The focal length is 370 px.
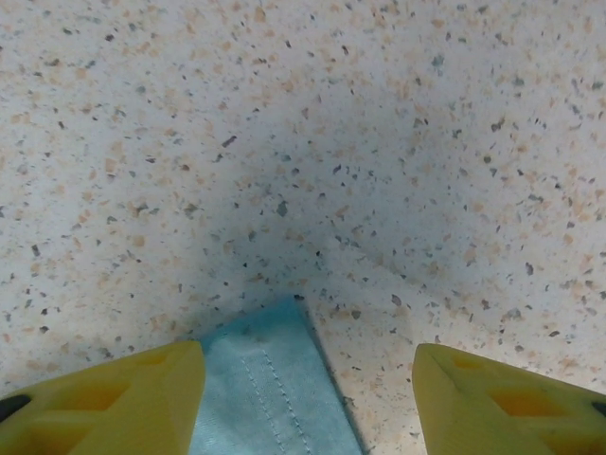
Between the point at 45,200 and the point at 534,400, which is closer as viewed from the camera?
the point at 534,400

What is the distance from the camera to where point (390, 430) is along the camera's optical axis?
11.0 centimetres

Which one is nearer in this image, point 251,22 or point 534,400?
point 534,400

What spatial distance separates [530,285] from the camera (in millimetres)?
116

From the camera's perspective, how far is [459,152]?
11.7cm

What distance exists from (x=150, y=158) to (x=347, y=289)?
72 millimetres

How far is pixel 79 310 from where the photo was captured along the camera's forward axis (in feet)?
0.35

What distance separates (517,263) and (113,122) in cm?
13.3

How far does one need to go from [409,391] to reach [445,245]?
4.6 cm

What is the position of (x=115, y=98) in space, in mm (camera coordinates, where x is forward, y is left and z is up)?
(112, 58, 39)

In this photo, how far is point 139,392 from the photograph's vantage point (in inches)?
2.58

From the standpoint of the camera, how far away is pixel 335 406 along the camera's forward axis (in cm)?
10.9

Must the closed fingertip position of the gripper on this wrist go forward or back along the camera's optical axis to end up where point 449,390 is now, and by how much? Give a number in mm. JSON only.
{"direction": "back", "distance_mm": 21}

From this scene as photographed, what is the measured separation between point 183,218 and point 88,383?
52 millimetres

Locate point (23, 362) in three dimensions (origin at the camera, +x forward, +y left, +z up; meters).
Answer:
(0.105, 0.080, -0.039)

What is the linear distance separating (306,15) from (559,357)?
13.5cm

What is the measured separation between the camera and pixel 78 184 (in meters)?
0.11

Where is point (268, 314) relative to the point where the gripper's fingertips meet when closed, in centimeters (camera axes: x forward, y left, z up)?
(1.7, 1.2, 0.8)

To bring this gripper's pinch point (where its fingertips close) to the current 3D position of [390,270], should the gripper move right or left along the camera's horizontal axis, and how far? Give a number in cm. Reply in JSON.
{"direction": "right", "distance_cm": 2.6}

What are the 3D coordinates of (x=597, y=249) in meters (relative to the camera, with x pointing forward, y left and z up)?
(0.118, -0.095, -0.007)

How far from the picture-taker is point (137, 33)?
0.373 feet

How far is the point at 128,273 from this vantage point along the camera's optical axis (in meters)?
0.11

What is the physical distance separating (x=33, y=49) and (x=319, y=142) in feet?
0.30

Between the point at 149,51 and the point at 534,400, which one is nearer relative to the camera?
the point at 534,400

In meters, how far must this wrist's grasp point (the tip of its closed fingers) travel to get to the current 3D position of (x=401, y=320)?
0.04
